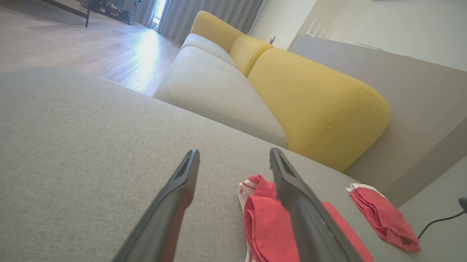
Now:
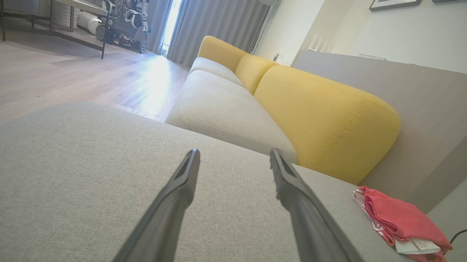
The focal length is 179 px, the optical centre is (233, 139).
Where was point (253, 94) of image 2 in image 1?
[246, 76]
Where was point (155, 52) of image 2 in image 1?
[145, 24]
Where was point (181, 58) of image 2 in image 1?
[172, 33]
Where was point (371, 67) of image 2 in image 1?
[368, 56]
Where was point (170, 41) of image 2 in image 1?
[161, 14]
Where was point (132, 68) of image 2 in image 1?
[119, 40]
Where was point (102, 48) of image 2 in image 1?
[86, 16]
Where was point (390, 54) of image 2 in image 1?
[387, 46]
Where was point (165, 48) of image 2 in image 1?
[156, 21]
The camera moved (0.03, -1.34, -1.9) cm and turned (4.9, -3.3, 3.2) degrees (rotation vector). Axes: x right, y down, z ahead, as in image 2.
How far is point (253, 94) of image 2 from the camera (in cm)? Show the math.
Match in image 1: (246, 76)
Lens distortion: small
Corrected for the turn = (246, 76) rotated by (-4.9, 3.3, -3.2) degrees = (253, 92)
Disparity in y = 92 - 94 = -2 px, too small to triangulate
Estimated depth ≈ 174.4 cm
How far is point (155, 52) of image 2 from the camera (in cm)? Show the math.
Match in image 1: (145, 24)
Lens distortion: small
Corrected for the turn = (145, 24) rotated by (-4.9, 3.3, -3.2) degrees = (156, 51)
Disparity in x = 156 - 155 = 1 px, too small to triangulate
Estimated depth ≈ 328.6 cm
